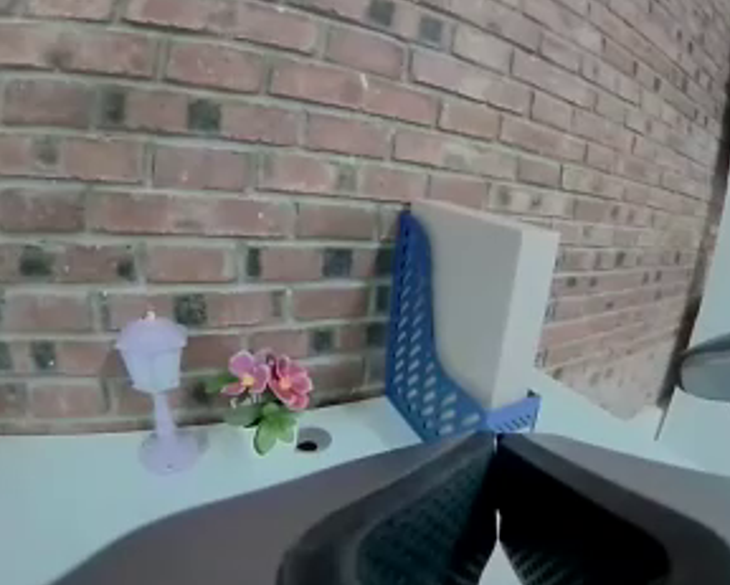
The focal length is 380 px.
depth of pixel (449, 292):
46 centimeters
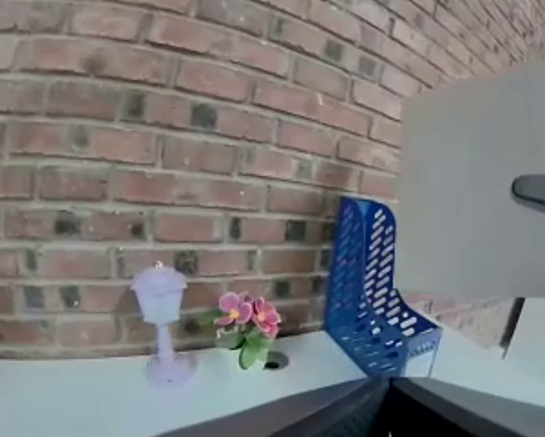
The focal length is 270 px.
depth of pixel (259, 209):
50 centimeters
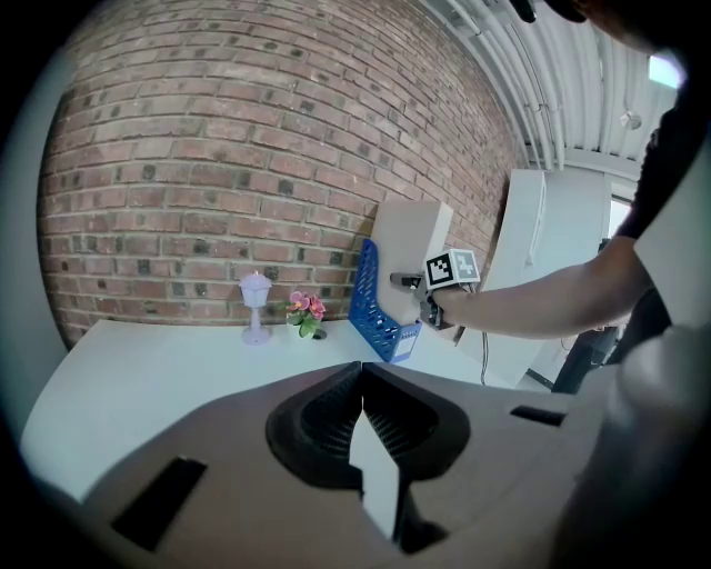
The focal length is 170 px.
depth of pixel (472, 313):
26 centimeters
